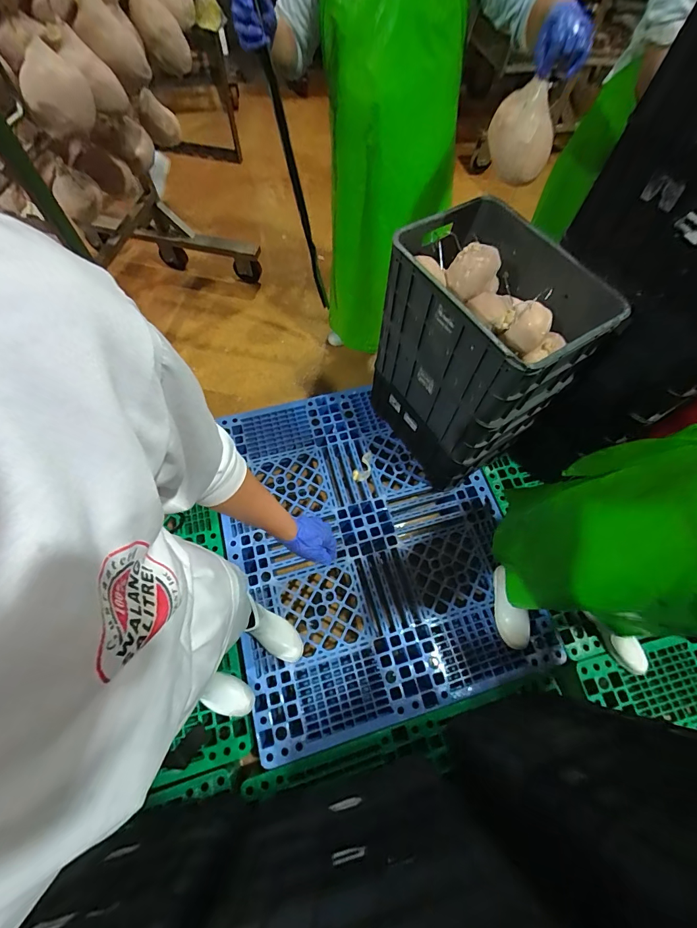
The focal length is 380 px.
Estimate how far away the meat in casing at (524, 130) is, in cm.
90.0
